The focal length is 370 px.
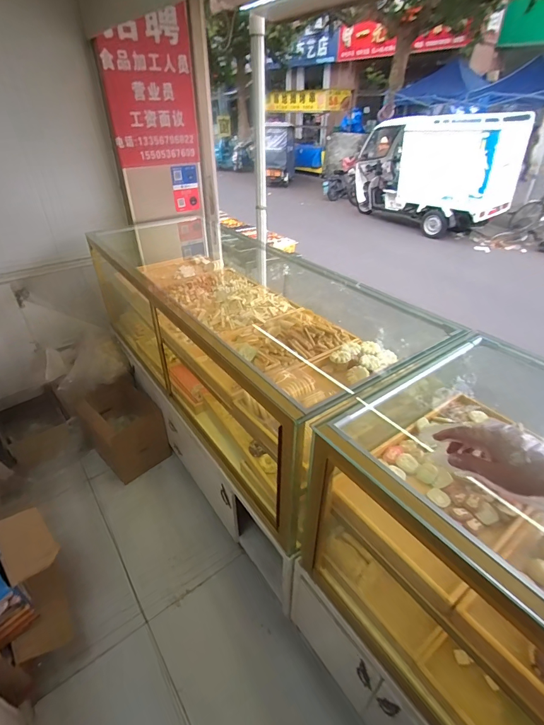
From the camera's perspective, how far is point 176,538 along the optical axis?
4.610 ft

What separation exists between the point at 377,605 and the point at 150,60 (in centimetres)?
198.7

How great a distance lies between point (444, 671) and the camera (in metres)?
0.737

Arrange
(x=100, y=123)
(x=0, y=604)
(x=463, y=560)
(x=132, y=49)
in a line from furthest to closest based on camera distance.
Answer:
(x=100, y=123) → (x=132, y=49) → (x=0, y=604) → (x=463, y=560)

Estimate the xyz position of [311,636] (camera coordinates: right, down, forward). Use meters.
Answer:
(0.113, 0.783, 1.047)

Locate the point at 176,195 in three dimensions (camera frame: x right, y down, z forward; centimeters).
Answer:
(-47.0, -82.4, 180.2)

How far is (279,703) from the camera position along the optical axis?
1.033 m

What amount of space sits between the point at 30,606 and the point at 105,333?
118.0 centimetres

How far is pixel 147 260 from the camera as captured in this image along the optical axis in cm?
190.5

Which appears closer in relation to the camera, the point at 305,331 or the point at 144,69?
the point at 305,331

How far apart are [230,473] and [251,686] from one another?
1.956 feet

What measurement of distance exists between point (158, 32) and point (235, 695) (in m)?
2.281

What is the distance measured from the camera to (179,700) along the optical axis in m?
1.023

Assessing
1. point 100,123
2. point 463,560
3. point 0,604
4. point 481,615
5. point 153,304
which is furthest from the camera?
point 100,123

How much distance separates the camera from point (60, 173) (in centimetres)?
157.5

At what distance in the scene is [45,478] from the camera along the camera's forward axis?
5.126 ft

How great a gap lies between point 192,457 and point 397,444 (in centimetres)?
85.1

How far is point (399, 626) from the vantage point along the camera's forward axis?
2.617ft

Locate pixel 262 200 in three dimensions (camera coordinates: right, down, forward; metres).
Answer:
(-0.055, -0.978, 2.207)

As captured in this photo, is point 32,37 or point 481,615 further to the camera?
point 32,37

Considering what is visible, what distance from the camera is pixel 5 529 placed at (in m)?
1.043

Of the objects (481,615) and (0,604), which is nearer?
(481,615)

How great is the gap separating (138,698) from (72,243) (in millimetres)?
1713
